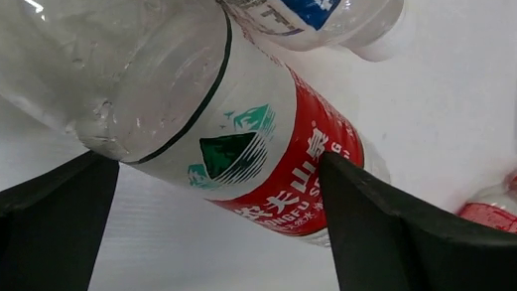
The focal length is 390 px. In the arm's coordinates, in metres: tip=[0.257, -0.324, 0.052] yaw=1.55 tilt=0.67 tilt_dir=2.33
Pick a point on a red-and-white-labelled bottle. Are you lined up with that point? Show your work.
Red-and-white-labelled bottle: at (256, 156)
Where the gripper would land, going straight down: (215, 157)
Gap right in the image ≈ 0.002 m
Gap up in the image ≈ 0.013 m
Image right, in the arm's axes = (cos(yaw), sin(yaw)) = (cos(1.55), sin(1.55)) = (0.021, 1.000)
Image up, in the arm's axes = (-sin(yaw), cos(yaw)) = (-1.000, 0.021)
Move = gap right * image right + gap up * image up = 0.002 * (0.021, 1.000) + 0.013 * (-1.000, 0.021) = (-0.013, 0.002) m
Goal = tip + move = (0.257, -0.324) + (-0.013, 0.002) = (0.244, -0.322) m
Length of the move = sqrt((-0.013)^2 + 0.002^2) = 0.013 m
Lined up (within 0.02 m)? 0.013 < 0.02, so yes
